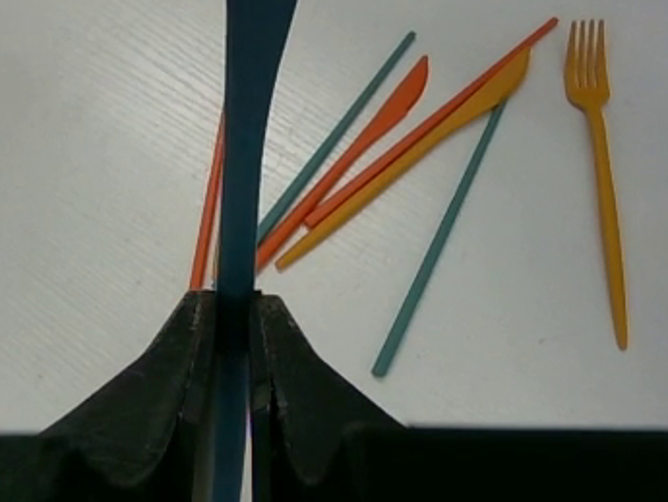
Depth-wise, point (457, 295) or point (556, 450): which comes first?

Point (556, 450).

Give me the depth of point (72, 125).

43.3 cm.

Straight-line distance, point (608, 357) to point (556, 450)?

39.6 cm.

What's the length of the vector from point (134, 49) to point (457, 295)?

23.5 cm.

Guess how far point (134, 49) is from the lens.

44.4 cm.

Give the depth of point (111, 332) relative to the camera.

40.7 cm.

